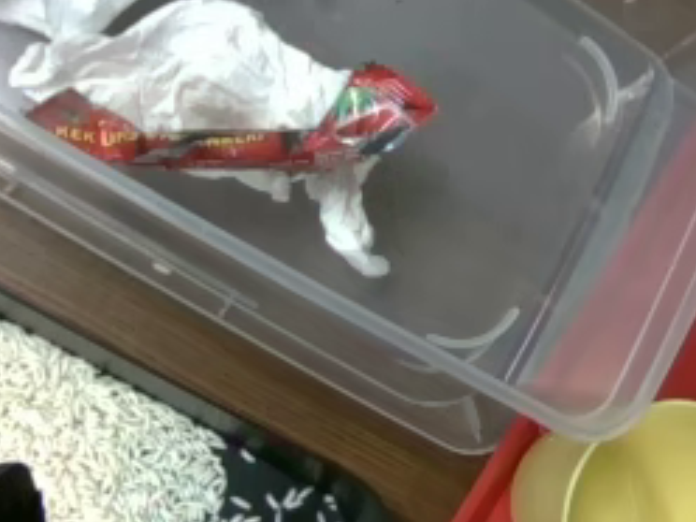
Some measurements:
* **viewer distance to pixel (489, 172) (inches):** 14.3
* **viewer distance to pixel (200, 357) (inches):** 13.3
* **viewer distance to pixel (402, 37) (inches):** 14.4
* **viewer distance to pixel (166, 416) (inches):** 13.1
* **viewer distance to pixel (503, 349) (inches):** 13.8
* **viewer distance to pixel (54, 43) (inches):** 12.3
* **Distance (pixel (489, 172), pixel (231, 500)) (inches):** 6.1
